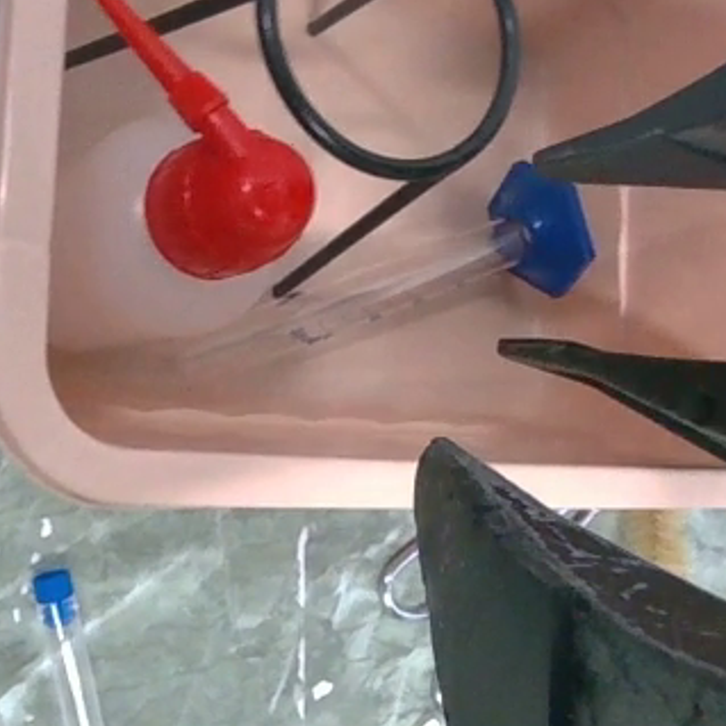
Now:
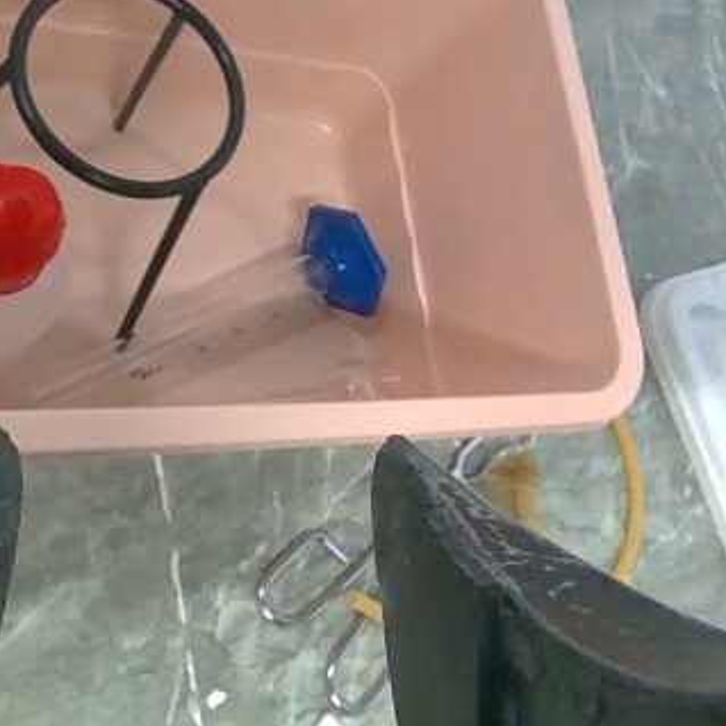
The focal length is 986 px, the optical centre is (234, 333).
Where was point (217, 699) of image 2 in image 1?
[323, 690]
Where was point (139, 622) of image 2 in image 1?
[257, 601]
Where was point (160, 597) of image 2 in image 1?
[281, 576]
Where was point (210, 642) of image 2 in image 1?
[325, 630]
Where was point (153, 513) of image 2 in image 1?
hidden
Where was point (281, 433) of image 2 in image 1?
hidden
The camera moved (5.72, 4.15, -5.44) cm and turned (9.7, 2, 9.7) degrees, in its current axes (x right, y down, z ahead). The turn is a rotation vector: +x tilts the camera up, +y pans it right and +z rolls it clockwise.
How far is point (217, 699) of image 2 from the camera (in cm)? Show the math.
Match in image 1: (323, 690)
Lens distortion: small
Without the rotation = (323, 690) rotated by (-9.7, -2, -9.7) degrees = (372, 871)
Parallax in y = 871 - 699 = 172 px
Pixels from centre = 871 - 333 = 538 px
Depth = (focal length * move down - pixels from centre * move ahead) / parallax = (986 * 4.15 - 538 * (-5.44)) / 172 = (4091.9 - (-2926.72)) / 172 = 7018.62 / 172 = 40.8 cm
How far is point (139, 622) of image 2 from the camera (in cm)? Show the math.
Match in image 1: (257, 601)
Lens distortion: small
Without the rotation = (257, 601) rotated by (-9.7, -2, -9.7) degrees = (285, 784)
Parallax in y = 784 - 622 = 162 px
Pixels from centre = 784 - 333 = 451 px
Depth = (focal length * move down - pixels from centre * move ahead) / parallax = (986 * 4.15 - 451 * (-5.44)) / 162 = (4091.9 - (-2453.44)) / 162 = 6545.34 / 162 = 40.4 cm
